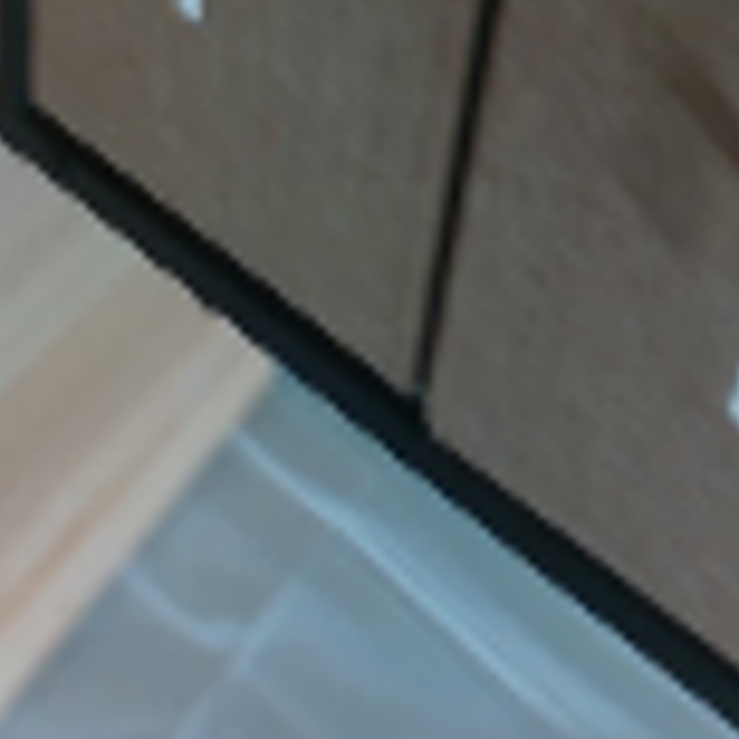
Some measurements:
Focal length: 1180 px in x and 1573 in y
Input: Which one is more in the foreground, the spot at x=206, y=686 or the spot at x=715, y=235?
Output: The spot at x=206, y=686 and the spot at x=715, y=235 differ in depth, and the closer of them is the spot at x=715, y=235.
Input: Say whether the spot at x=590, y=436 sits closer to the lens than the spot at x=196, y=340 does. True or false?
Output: True
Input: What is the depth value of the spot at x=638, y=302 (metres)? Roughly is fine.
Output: In this image, the depth of the spot at x=638, y=302 is roughly 0.38 m.
